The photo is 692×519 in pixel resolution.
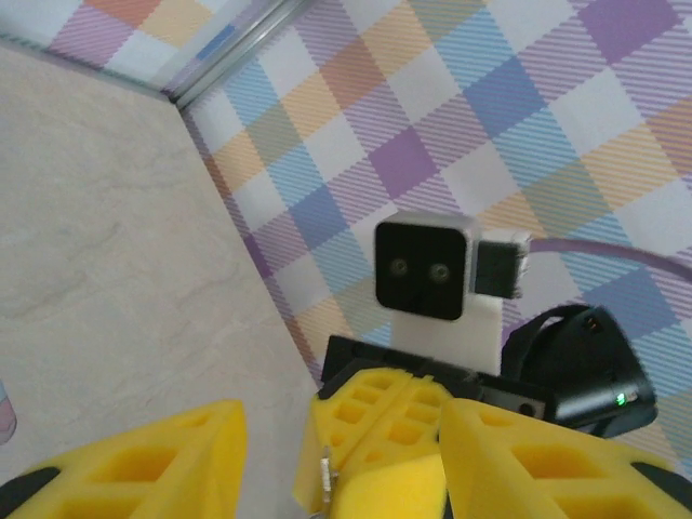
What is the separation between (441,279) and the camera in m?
0.179

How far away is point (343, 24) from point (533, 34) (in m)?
0.301

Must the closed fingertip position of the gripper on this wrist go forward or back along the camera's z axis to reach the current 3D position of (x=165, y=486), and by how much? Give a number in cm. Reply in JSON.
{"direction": "back", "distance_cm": 3.4}

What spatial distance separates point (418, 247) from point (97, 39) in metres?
0.661

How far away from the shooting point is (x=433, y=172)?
67.8 centimetres

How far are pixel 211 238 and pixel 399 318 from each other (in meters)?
0.524

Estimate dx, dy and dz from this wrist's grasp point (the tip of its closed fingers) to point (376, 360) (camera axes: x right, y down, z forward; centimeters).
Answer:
(1.6, 0.9, 9.7)

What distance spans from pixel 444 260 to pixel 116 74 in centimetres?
72.6

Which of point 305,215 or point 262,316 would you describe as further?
point 305,215

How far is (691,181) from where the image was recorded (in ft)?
1.835

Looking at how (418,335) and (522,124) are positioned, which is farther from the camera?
(522,124)

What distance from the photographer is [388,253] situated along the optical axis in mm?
187

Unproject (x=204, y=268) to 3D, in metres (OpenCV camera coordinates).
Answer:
(-0.196, 0.011, 0.618)

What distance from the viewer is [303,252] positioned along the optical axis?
0.772 m

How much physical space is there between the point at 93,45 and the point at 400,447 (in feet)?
2.380

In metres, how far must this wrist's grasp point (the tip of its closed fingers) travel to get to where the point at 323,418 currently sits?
0.045

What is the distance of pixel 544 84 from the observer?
0.610 meters

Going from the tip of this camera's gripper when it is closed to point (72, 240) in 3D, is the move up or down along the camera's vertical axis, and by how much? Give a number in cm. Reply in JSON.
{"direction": "up", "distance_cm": 5.7}

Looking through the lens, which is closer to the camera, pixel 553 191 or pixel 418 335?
pixel 418 335

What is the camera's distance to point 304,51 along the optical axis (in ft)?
2.423

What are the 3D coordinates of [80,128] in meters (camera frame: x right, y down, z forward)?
(-0.337, -0.173, 0.546)

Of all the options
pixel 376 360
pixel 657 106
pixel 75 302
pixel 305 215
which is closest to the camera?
pixel 376 360

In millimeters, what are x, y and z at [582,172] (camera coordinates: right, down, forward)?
(347, -127, 603)

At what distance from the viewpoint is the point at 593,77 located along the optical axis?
0.588 metres

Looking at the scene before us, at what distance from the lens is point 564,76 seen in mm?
600

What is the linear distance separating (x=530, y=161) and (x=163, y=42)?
0.609 meters

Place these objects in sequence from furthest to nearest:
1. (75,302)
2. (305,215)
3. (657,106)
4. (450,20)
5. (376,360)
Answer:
(305,215), (450,20), (657,106), (75,302), (376,360)
